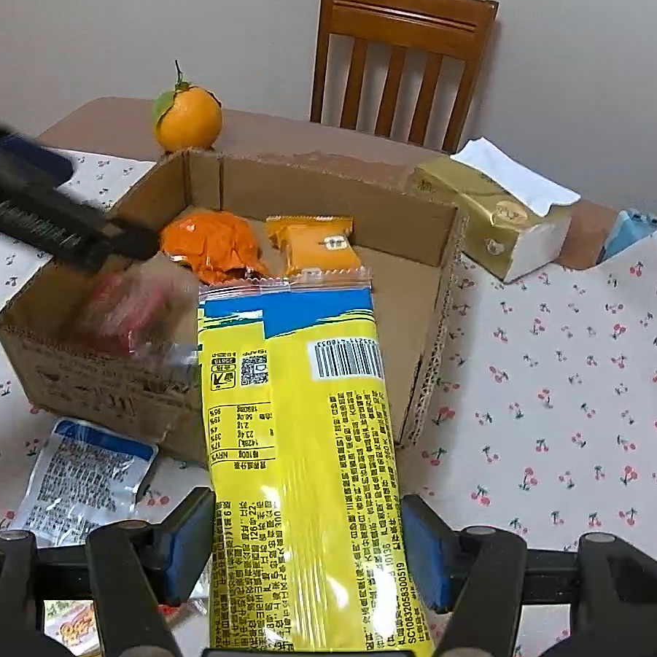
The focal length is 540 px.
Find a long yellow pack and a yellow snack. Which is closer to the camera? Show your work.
Long yellow pack: at (308, 540), depth: about 13.5 cm
Yellow snack: at (312, 244), depth: about 40.4 cm
Comparison: 13.5 < 40.4
Closer: long yellow pack
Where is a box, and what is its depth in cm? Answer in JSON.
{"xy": [510, 240], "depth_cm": 42.9}
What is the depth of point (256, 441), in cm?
15.1
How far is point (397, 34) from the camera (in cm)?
99.3
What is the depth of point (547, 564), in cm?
8.3
